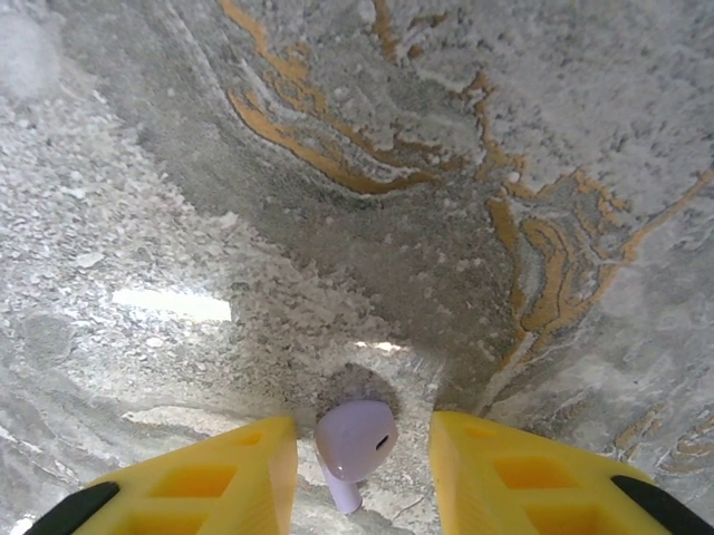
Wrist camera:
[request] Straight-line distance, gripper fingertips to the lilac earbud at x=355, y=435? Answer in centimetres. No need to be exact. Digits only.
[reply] 1
